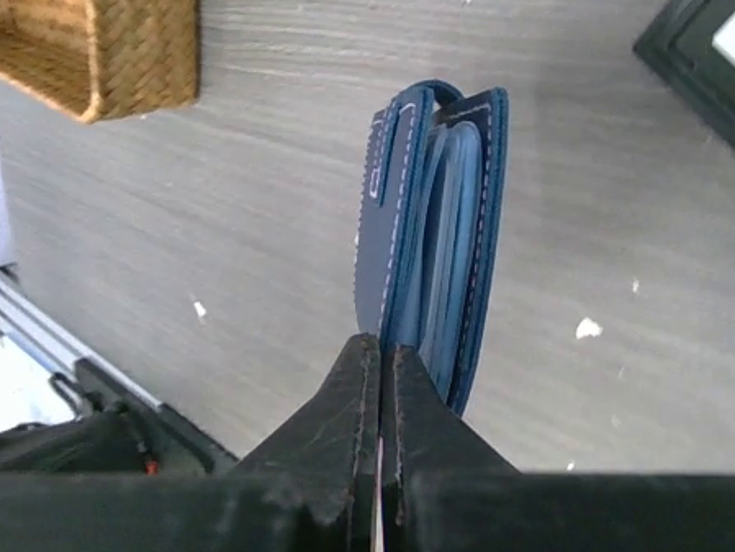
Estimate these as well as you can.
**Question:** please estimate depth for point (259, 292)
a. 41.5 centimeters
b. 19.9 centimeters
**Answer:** a

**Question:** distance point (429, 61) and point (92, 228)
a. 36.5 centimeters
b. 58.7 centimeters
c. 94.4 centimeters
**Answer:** a

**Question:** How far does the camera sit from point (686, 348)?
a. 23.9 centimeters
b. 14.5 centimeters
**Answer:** a

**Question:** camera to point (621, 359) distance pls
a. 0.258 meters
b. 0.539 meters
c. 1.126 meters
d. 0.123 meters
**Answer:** a

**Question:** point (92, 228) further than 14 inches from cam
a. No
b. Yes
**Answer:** b

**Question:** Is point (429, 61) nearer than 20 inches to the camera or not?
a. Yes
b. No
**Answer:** a

